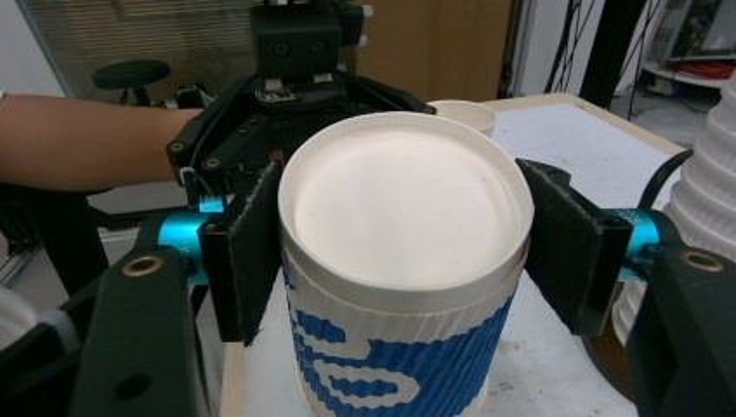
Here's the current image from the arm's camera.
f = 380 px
### Measure the spot at (565, 148) to the spot at (58, 40), straight line. (Unit: millimeters) Roughly is fine. Spell it out.
Two thousand three hundred forty-one millimetres.

### Give the pixel coordinates of any cup. Answer not visible if you can't see it.
(403, 200)

